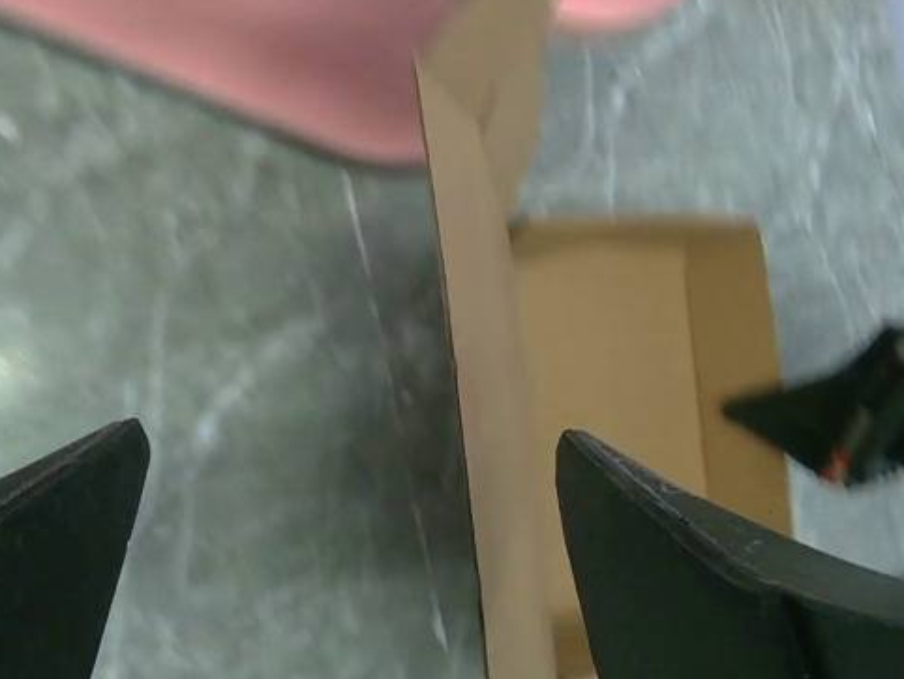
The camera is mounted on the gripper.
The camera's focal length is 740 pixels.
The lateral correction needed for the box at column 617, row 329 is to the right.
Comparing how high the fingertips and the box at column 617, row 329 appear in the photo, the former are lower.
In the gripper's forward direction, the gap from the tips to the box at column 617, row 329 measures 26cm.
